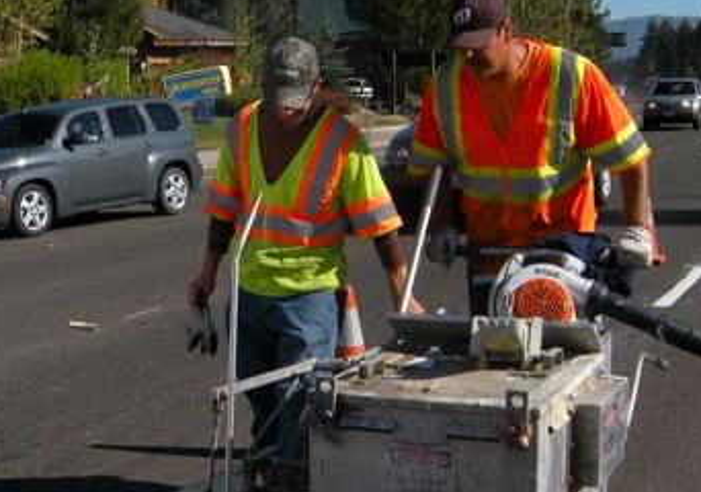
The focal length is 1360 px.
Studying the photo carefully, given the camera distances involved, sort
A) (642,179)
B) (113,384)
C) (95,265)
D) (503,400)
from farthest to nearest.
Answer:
1. (95,265)
2. (113,384)
3. (642,179)
4. (503,400)

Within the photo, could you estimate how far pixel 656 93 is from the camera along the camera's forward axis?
4724 cm

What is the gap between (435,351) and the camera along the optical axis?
4.20 meters

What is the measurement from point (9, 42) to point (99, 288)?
27.0m

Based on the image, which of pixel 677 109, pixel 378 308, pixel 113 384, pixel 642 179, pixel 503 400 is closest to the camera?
pixel 503 400

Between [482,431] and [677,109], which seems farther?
[677,109]

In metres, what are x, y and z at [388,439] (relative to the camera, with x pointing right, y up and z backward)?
(0.10, -0.53, -3.69)

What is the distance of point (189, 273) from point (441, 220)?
8339 millimetres

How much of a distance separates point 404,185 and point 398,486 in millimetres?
10831

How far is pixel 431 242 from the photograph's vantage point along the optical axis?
16.1 ft

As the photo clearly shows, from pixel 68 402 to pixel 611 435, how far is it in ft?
14.4

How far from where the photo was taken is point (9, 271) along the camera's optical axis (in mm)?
13564

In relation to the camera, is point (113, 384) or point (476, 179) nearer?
point (476, 179)

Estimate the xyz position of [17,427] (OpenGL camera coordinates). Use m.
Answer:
(-1.78, -0.97, -7.16)

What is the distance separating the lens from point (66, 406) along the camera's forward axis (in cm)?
761

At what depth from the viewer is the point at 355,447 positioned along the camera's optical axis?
374 centimetres

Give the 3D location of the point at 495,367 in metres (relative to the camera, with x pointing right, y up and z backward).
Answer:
(0.42, -0.36, -4.00)

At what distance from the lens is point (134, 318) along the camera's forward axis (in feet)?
34.4

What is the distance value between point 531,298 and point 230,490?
1117 mm

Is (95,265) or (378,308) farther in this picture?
(95,265)

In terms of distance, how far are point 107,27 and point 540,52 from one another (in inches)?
1636

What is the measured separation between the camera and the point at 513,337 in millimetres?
3935

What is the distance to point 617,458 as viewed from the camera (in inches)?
164
